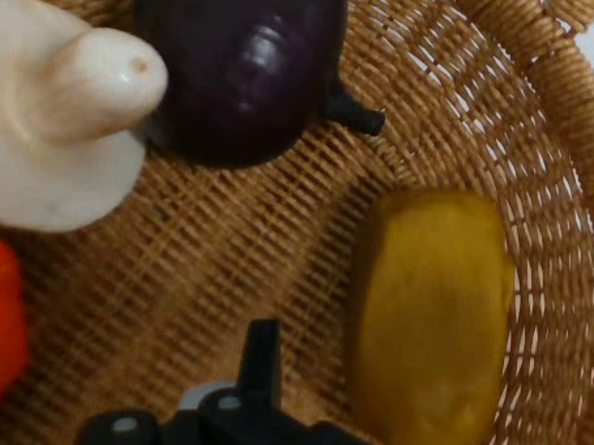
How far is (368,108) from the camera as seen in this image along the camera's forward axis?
0.968 feet

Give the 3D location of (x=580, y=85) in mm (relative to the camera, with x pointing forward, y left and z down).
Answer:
(276, -99, -48)

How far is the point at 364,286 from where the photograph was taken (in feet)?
0.84

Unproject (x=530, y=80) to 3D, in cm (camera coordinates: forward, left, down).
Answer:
(29.0, -8.6, -5.2)

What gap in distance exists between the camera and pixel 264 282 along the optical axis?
28.8cm

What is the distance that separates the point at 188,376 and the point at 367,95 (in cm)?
12.7

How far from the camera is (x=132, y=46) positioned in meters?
0.22

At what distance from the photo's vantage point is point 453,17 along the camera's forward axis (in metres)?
0.30

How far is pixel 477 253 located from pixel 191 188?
0.351 feet

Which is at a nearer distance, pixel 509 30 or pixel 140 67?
pixel 140 67

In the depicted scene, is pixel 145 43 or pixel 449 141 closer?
pixel 145 43

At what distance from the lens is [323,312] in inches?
11.40

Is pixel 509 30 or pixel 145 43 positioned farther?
pixel 509 30

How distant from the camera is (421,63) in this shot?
30.7 centimetres

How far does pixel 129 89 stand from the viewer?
0.21m

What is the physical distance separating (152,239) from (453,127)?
123 millimetres

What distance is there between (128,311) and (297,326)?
60mm
